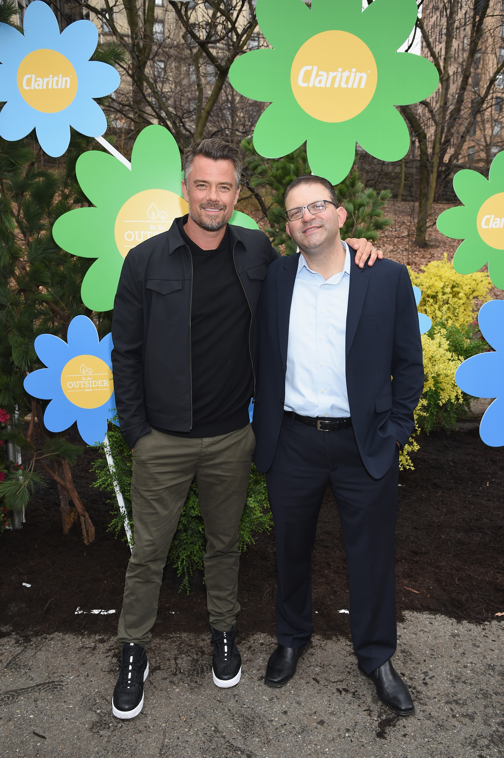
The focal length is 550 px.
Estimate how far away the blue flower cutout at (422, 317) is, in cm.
325.8
